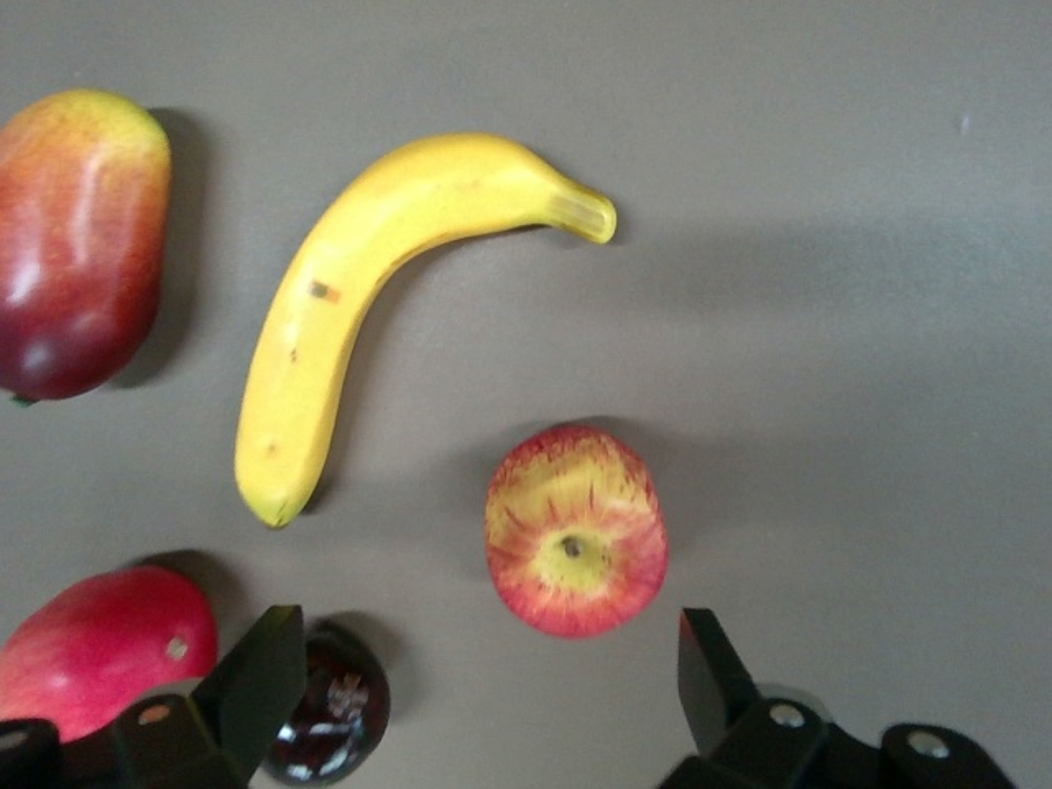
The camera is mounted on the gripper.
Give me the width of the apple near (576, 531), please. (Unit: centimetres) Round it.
6 centimetres
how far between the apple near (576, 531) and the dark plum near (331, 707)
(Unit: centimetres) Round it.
13 centimetres
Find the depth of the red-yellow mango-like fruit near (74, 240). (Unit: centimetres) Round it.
22 centimetres
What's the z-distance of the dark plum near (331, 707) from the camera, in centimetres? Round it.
25 centimetres
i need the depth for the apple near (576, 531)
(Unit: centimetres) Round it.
22 centimetres
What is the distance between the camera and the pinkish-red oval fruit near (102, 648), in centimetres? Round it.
24 centimetres
